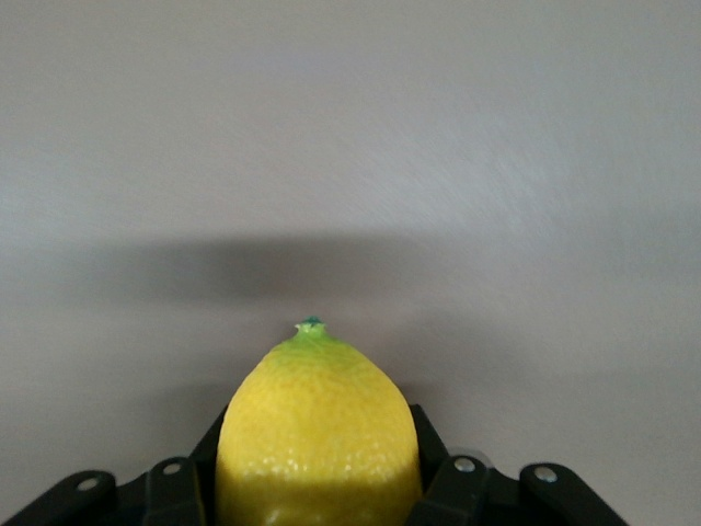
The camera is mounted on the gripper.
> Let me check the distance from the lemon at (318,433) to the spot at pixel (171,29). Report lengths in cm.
17.0
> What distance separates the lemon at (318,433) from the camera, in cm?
10.5
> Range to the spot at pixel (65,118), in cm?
18.0
